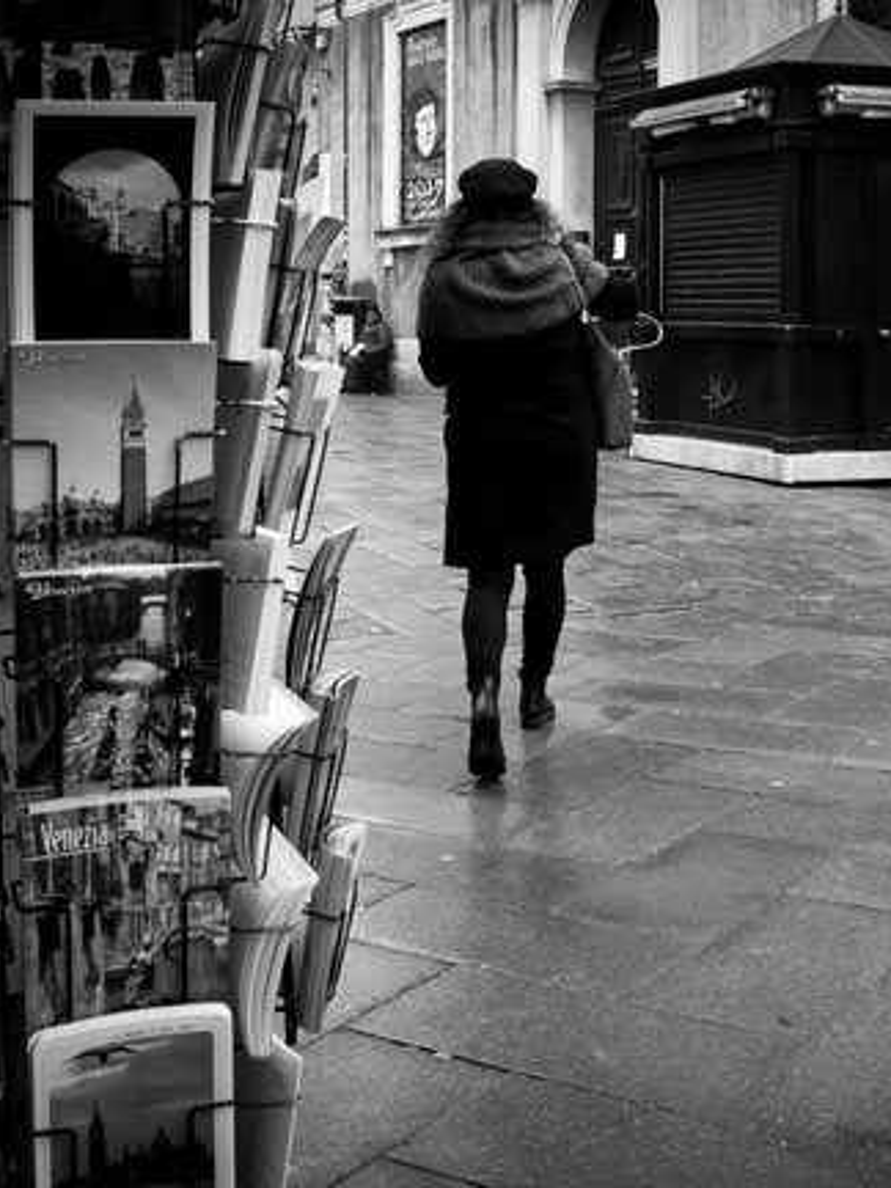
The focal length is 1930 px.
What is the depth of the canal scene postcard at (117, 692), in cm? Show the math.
Edge pixels: (117, 565), (117, 790)
True size: about 25.1 cm
Size in the image = 790 - 565 = 225 px
Depth = focal length * true size / size in the image = 1930 * 25.1 / 225 = 215.3 cm
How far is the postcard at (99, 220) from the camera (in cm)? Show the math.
Edge pixels: (111, 101), (111, 340)
True size: about 26.5 cm
Size in the image = 340 - 101 = 239 px
Depth = focal length * true size / size in the image = 1930 * 26.5 / 239 = 214.0 cm
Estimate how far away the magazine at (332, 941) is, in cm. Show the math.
Edge pixels: (353, 819), (298, 1036)
True size: about 30.7 cm
Size in the image = sqrt((353 - 298)^2 + (1036 - 819)^2) = 224 px
Depth = focal length * true size / size in the image = 1930 * 30.7 / 224 = 264.5 cm
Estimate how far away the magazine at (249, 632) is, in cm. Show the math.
Edge pixels: (249, 534), (260, 713)
True size: about 21.9 cm
Size in the image = sqrt((260 - 249)^2 + (713 - 534)^2) = 179 px
Depth = focal length * true size / size in the image = 1930 * 21.9 / 179 = 236.1 cm
